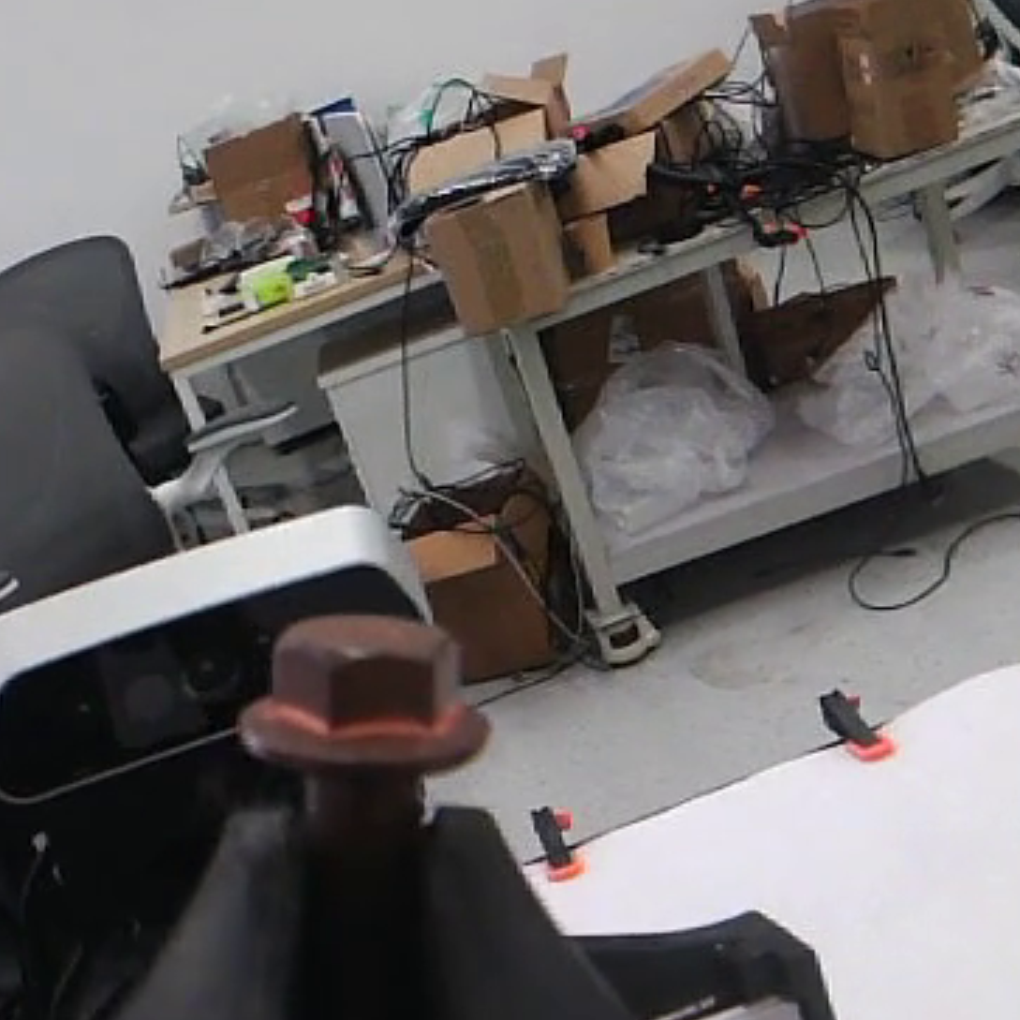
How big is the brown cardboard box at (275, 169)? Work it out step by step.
Physical span ≈ 26.1 cm
Opposite edges: (215, 190), (311, 158)
Apparent span = √((311 - 215)² + (190 - 158)²) = 101 px
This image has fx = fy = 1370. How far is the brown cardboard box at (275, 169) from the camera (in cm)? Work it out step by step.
Distance = focal length · physical span / apparent span = 1370 · 26.1 / 101 = 354.0 cm
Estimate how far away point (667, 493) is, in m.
2.338
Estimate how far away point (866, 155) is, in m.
2.223
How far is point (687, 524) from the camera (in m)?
2.328
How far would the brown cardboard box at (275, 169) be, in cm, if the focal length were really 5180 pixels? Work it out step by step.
Distance = focal length · physical span / apparent span = 5180 · 26.1 / 101 = 1338.6 cm
